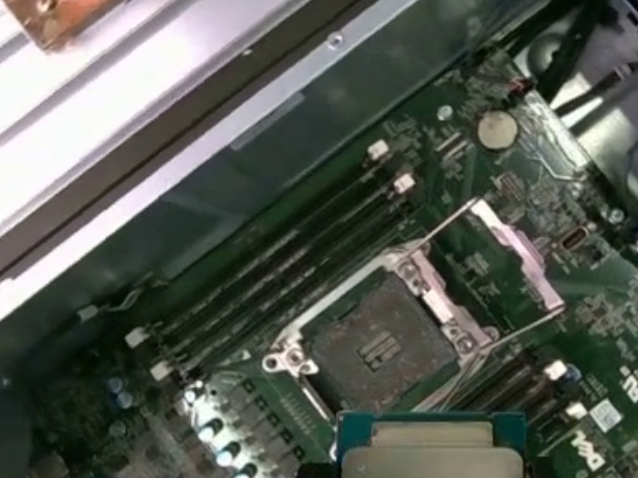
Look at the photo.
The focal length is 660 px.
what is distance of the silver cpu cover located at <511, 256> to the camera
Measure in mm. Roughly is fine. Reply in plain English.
The range from the camera to the silver cpu cover located at <511, 256> is 320 millimetres.
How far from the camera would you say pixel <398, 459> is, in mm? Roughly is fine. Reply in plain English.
Seen from the camera, pixel <398, 459> lies at a depth of 149 millimetres.
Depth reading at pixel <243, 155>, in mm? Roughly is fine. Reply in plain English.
Pixel <243, 155> appears at a camera distance of 243 millimetres.
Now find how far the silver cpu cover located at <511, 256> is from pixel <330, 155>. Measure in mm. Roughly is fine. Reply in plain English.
Taking depth into account, pixel <330, 155> and the silver cpu cover located at <511, 256> are 104 millimetres apart.
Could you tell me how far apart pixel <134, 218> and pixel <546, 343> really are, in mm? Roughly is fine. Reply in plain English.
As the crow flies, pixel <134, 218> to pixel <546, 343> is 214 millimetres.
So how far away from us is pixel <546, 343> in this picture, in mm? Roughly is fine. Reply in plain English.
Measured from the camera, pixel <546, 343> is 316 millimetres away.
